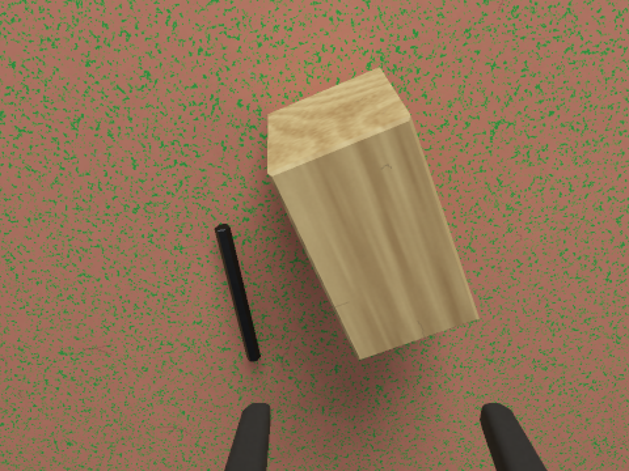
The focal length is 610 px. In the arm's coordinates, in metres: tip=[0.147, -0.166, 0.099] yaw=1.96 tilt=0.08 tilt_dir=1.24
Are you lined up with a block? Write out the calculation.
Block: at (368, 213)
Going straight down, the gripper lands at: (339, 238)
Offset right in the picture ≈ 0.007 m
Offset up in the picture ≈ 0.007 m
Picture right, in the arm's axes = (cos(yaw), sin(yaw)) = (cos(1.96), sin(1.96)) = (-0.379, 0.925)
Picture up, in the arm's axes = (-sin(yaw), cos(yaw)) = (-0.925, -0.379)
Move = offset right × picture right + offset up × picture up = 0.007 × (-0.379, 0.925) + 0.007 × (-0.925, -0.379) = (-0.009, 0.004) m
Goal = tip + move = (0.147, -0.166) + (-0.009, 0.004) = (0.138, -0.162) m
Length of the move = √((-0.009)² + 0.004²) = 0.010 m
Lined up (within 0.02 m)? 0.010 < 0.02, so yes
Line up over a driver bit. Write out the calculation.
Driver bit: at (237, 291)
Going straight down, the gripper lands at: (339, 238)
Offset right in the picture ≈ -0.029 m
Offset up in the picture ≈ -0.041 m
Picture right, in the arm's axes = (cos(yaw), sin(yaw)) = (cos(1.96), sin(1.96)) = (-0.379, 0.925)
Picture up, in the arm's axes = (-sin(yaw), cos(yaw)) = (-0.925, -0.379)
Move = offset right × picture right + offset up × picture up = -0.029 × (-0.379, 0.925) + (-0.041) × (-0.925, -0.379) = (0.049, -0.011) m
Goal = tip + move = (0.147, -0.166) + (0.049, -0.011) = (0.196, -0.177) m
Length of the move = √(0.049² + (-0.011)²) = 0.050 m
Lined up already (within 0.02 m)? 0.050 ≥ 0.02, so no
